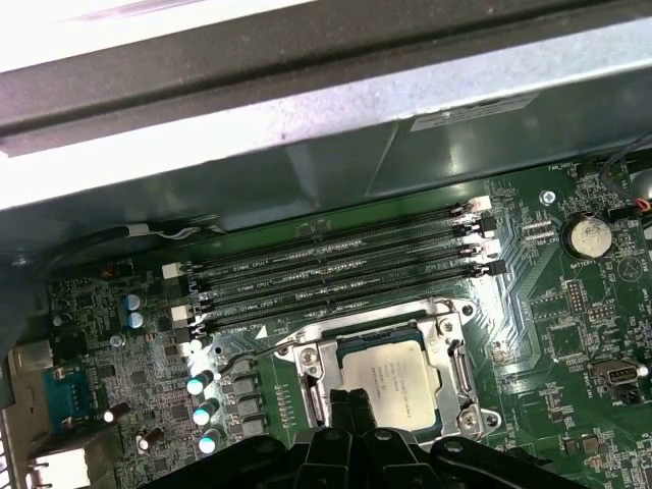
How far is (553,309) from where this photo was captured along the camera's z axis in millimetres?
201

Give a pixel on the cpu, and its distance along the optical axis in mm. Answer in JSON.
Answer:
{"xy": [397, 376], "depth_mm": 192}

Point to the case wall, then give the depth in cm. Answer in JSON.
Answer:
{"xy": [307, 122], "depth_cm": 5.6}

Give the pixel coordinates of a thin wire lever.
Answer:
(256,352)

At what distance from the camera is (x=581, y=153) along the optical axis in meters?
0.20

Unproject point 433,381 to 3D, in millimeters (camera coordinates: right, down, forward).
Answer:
(52, 64, 194)

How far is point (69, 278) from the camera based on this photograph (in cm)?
20.6

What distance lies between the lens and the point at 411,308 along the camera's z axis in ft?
0.66

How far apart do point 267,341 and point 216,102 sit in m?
0.16

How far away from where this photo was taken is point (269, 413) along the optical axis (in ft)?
0.66

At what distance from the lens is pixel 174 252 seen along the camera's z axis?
8.05 inches

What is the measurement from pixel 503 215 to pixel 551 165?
0.04 metres

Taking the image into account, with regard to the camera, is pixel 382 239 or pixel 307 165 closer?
pixel 307 165

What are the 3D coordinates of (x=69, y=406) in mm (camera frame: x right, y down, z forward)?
(-126, 78, 196)

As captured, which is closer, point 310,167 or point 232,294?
point 310,167

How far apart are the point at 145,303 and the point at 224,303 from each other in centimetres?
4.1

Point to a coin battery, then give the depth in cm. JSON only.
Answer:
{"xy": [588, 237], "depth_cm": 19.6}

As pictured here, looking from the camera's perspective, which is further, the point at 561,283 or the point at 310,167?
the point at 561,283

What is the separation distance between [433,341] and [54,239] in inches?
6.49

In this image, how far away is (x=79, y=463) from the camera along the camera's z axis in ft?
0.57

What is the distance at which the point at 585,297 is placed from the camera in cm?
20.1
